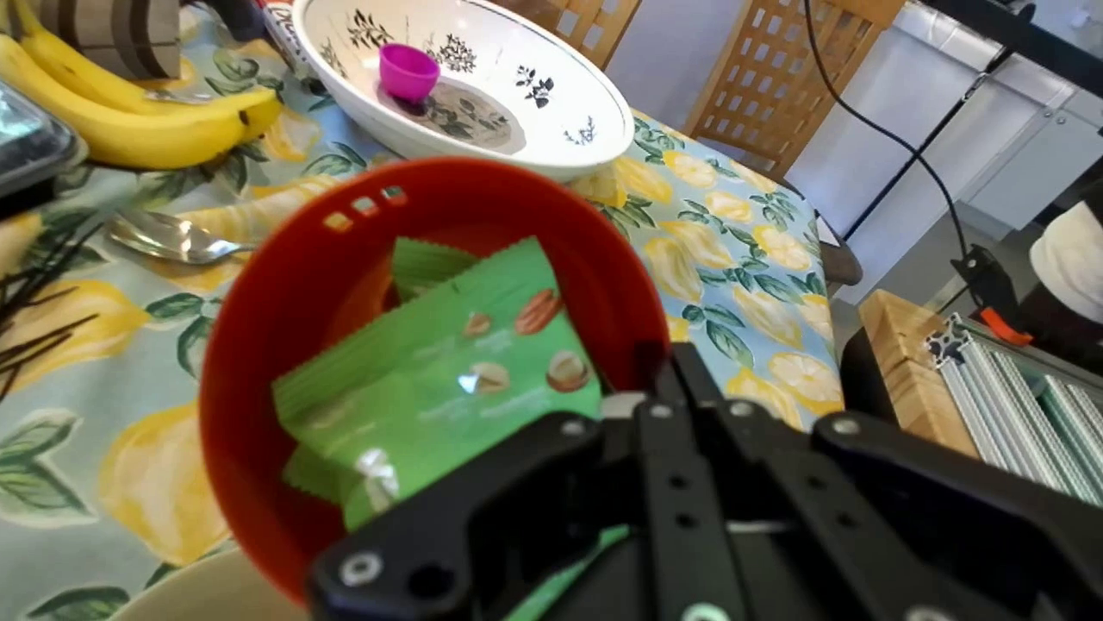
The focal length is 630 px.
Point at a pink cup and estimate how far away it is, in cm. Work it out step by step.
Position in the image: (410, 72)
Endpoints: (380, 60), (432, 86)
Size in the image = sqrt((432 - 380)**2 + (86 - 60)**2) = 58 px
True size ~ 5.2 cm
Distance = focal length * true size / size in the image = 630 * 5.2 / 58 = 56.5 cm
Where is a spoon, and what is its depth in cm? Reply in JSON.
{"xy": [177, 239], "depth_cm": 38.4}
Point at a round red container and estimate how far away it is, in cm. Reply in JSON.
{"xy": [250, 363], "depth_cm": 15.8}
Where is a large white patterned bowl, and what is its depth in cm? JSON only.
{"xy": [552, 85], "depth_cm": 71.9}
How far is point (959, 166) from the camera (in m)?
1.89
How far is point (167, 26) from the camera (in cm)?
48.9
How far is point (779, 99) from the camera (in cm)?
168.2
